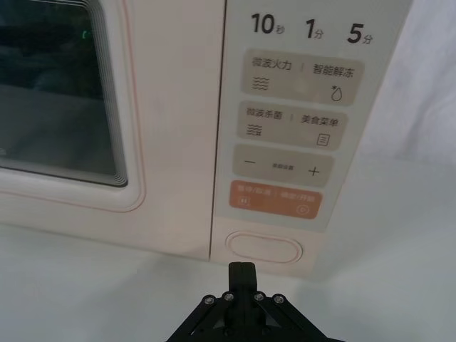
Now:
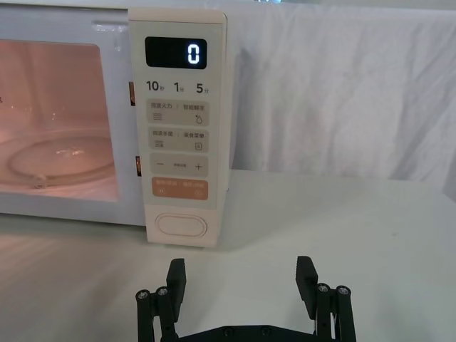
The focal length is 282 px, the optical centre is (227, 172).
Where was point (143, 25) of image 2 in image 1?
out of view
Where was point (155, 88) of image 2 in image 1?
[267, 29]
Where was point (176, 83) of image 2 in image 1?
[310, 21]
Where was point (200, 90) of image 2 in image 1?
[356, 37]
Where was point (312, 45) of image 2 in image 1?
out of view
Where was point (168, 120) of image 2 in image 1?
[279, 90]
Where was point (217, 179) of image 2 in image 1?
[339, 193]
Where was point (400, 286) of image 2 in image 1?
out of view
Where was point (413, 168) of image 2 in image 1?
out of view
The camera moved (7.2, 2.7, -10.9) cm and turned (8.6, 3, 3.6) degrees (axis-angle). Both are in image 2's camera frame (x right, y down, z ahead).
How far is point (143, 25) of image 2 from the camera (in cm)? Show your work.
Match in image 1: out of view, so can't triangulate
Depth by eye ≈ 22.7 cm
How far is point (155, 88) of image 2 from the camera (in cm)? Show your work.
Match in image 1: (267, 29)
Lens distortion: small
Without the rotation = (267, 29) rotated by (-8.6, -3, -3.6) degrees = (243, 78)
Parallax in x = 243 − 155 = 88 px
Pixels from centre = 243 − 227 = 16 px
Depth = (focal length × move right − pixels from centre × move ahead) ÷ parallax = (282 × 7.2 − 16 × (-10.9)) ÷ 88 = (2030.4 − (-174.4)) ÷ 88 = 2204.8 ÷ 88 = 25.1 cm
